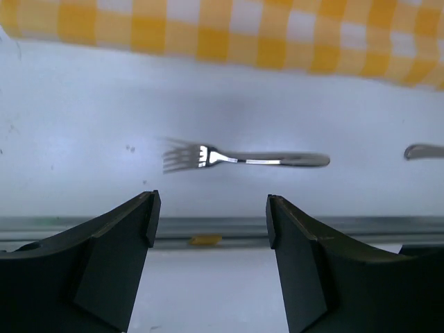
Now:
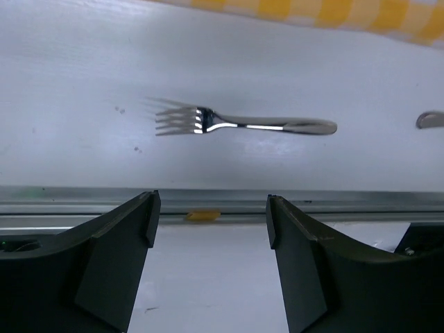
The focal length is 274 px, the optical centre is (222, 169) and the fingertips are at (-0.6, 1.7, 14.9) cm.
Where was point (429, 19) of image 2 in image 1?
[412, 66]
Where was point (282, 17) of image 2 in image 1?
[279, 67]
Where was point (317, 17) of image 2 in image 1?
[310, 66]
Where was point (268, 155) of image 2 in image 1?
[267, 187]
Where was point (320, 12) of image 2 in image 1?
[313, 62]
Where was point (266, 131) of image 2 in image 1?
[264, 166]
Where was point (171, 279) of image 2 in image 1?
[173, 300]
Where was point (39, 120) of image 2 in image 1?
[57, 158]
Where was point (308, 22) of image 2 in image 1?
[302, 70]
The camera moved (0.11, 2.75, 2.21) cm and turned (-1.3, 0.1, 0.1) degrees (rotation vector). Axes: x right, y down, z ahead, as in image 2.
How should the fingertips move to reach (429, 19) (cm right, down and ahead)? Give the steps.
In image 1: (412, 66)
Lens distortion: small
Corrected for the turn = (412, 66) rotated by (1.3, -0.1, -0.1) degrees = (413, 59)
Parallax in y = 59 - 19 = 40 px
Pixels from centre = 59 - 169 = -110 px
Depth = (focal length * move down - pixels from centre * move ahead) / parallax = (274 * 2.75 - (-110) * 2.21) / 40 = (753.5 - (-243.1)) / 40 = 996.6 / 40 = 24.9 cm
Right of the camera ~ 19.1 cm
Down from the camera ~ -13.8 cm
Offset = (right, down, depth) - fingertips = (19.1, -13.8, 24.9) - (-0.6, 1.7, 14.9) = (19.7, -15.5, 10.0) cm
If I closed now, would that point be between the fingertips? no
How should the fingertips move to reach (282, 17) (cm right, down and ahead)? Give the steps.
In image 1: (279, 67)
Lens distortion: small
Corrected for the turn = (279, 67) rotated by (1.3, -0.1, -0.1) degrees = (279, 60)
Parallax in y = 60 - 17 = 43 px
Pixels from centre = 60 - 169 = -109 px
Depth = (focal length * move down - pixels from centre * move ahead) / parallax = (274 * 2.75 - (-109) * 2.21) / 43 = (753.5 - (-240.89)) / 43 = 994.39 / 43 = 23.1 cm
Right of the camera ~ 5.2 cm
Down from the camera ~ -12.9 cm
Offset = (right, down, depth) - fingertips = (5.2, -12.9, 23.1) - (-0.6, 1.7, 14.9) = (5.8, -14.6, 8.2) cm
If I closed now, would that point be between the fingertips? no
